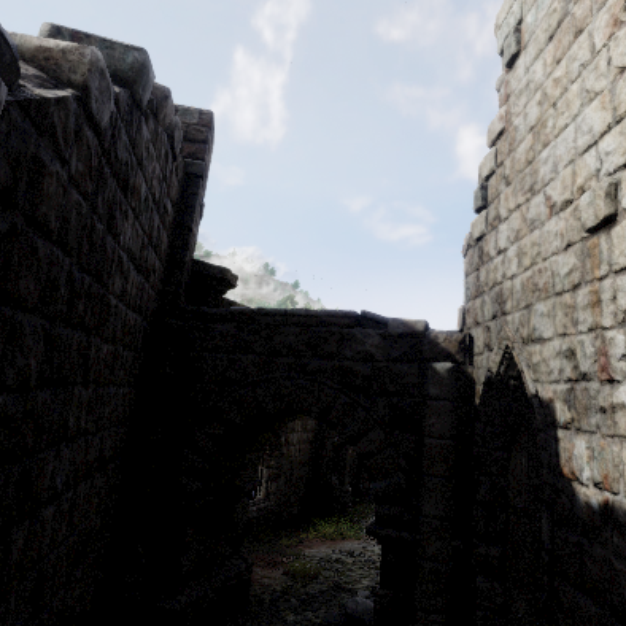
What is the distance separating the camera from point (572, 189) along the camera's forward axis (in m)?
4.55

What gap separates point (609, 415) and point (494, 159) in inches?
165

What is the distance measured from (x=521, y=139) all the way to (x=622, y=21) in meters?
2.02

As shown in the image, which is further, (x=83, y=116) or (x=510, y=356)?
(x=510, y=356)

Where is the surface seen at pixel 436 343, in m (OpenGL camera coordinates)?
(1.82, -0.43, -7.26)

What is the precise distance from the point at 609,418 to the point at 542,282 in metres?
1.73

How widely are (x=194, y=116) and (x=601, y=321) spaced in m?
7.88

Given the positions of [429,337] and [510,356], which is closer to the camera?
[510,356]

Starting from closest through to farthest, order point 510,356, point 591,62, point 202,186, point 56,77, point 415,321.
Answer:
point 56,77 < point 591,62 < point 510,356 < point 415,321 < point 202,186

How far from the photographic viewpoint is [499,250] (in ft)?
20.9

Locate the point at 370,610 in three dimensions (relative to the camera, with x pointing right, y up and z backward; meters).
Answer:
(1.01, -4.85, -8.57)

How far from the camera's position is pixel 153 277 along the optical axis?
7.68 metres

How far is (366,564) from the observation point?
1308cm

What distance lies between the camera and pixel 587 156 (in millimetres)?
4323

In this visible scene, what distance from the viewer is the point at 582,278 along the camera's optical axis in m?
4.28

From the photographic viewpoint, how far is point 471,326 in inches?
289

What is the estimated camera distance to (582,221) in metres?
4.18

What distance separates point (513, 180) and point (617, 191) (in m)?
2.34

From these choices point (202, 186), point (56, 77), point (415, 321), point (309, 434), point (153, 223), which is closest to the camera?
point (56, 77)

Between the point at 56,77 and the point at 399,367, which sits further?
the point at 399,367

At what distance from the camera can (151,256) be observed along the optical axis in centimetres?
729

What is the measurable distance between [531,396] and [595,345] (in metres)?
1.14

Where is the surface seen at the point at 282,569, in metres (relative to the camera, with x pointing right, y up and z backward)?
(-0.63, -5.86, -12.18)
